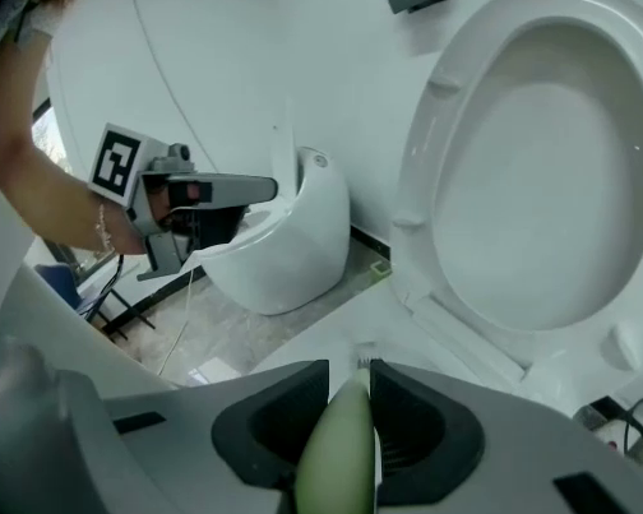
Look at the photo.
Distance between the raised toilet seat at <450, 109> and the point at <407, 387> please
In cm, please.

26.6

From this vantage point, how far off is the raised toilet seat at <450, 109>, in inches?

6.2

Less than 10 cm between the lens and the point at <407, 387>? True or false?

true

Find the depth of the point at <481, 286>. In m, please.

0.187

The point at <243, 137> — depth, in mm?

1100

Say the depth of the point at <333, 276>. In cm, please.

88.7

